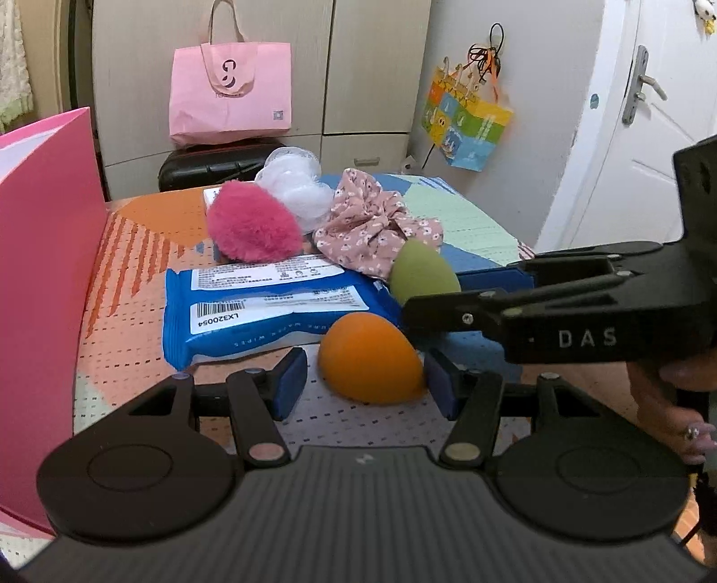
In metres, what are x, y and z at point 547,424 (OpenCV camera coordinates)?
(0.044, 0.035, 0.065)

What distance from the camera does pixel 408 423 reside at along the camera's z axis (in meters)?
0.147

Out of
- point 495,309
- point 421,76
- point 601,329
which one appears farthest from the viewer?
point 421,76

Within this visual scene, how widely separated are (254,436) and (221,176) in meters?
0.785

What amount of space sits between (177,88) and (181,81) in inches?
0.83

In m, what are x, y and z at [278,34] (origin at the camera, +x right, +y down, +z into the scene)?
(-0.238, -0.683, 0.740)

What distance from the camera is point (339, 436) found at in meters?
0.139

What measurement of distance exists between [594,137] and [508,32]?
0.361 meters

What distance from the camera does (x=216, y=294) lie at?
16.6 centimetres

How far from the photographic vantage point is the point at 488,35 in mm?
710

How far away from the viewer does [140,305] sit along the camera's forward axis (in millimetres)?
179

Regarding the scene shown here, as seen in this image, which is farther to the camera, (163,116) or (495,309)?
(163,116)

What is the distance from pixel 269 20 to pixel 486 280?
0.936 meters

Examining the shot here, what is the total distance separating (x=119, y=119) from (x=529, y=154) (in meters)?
1.089

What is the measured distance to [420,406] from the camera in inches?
6.13

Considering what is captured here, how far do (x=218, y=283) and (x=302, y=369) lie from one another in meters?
0.076

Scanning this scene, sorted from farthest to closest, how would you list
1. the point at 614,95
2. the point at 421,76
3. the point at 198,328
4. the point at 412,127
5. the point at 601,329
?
the point at 412,127 > the point at 421,76 > the point at 614,95 > the point at 198,328 > the point at 601,329

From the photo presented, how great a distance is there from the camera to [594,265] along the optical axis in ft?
0.489

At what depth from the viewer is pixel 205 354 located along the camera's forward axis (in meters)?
0.142

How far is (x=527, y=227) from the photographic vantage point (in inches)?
29.76

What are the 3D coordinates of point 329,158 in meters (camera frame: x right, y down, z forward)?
(-0.112, -0.400, 1.082)

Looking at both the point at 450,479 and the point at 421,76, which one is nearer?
the point at 450,479

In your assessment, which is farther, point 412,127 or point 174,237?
point 412,127
